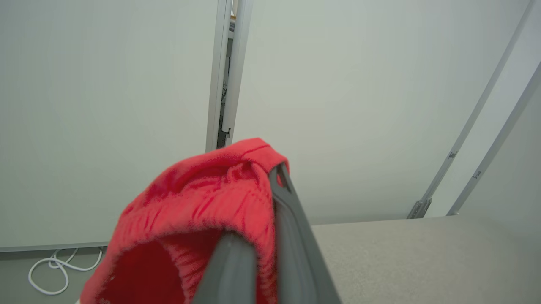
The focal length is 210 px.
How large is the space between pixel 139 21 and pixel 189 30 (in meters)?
0.101

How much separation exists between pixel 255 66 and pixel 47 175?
60.9cm

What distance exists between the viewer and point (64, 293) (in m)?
0.554

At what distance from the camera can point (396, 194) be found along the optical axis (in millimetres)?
1010

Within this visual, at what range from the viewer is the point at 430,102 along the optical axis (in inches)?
30.74

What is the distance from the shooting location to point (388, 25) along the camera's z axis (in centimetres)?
58.4

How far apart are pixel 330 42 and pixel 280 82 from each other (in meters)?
0.175

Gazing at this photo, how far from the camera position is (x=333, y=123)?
696 mm

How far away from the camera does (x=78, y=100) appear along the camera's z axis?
455 millimetres

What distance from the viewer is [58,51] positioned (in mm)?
404

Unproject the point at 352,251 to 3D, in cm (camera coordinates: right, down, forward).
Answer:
(18.5, 22.4, 45.0)

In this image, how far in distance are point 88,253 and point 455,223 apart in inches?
48.29

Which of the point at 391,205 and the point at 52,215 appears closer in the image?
the point at 52,215

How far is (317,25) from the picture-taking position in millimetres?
530

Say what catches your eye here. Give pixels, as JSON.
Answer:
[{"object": "red shorts", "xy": [199, 220]}]

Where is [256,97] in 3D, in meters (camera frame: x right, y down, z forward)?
(-0.033, -0.148, 0.577)

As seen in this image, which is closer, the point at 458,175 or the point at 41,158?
the point at 41,158

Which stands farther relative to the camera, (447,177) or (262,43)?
(447,177)
